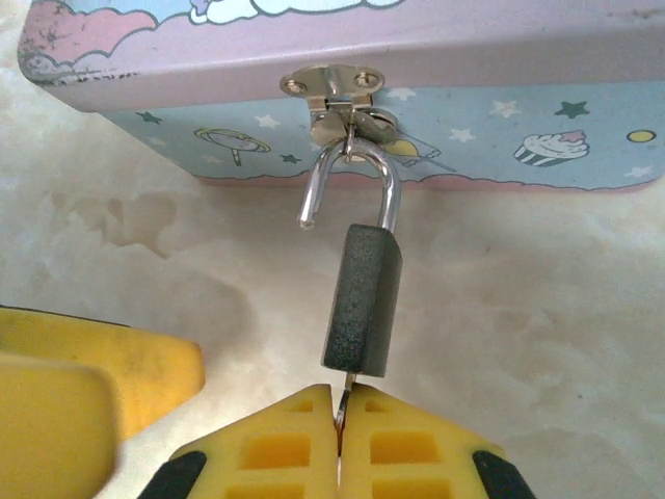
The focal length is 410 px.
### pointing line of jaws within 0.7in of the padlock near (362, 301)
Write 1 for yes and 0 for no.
0

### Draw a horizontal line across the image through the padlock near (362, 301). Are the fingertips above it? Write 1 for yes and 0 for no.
0

